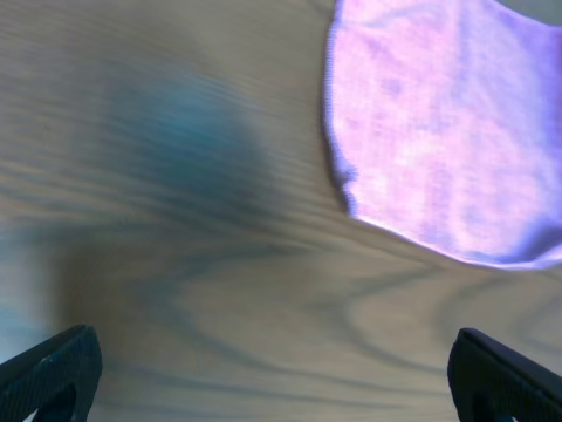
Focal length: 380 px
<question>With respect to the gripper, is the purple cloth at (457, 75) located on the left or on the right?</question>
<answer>Right.</answer>
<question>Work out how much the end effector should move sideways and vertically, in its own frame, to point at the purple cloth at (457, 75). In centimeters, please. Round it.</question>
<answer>17 cm right, 3 cm up.</answer>
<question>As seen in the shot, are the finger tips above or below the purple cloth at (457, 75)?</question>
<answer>Below.</answer>
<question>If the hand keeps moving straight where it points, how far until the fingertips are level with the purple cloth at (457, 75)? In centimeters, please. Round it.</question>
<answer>30 cm.</answer>
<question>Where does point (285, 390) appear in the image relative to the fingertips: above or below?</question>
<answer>Below.</answer>
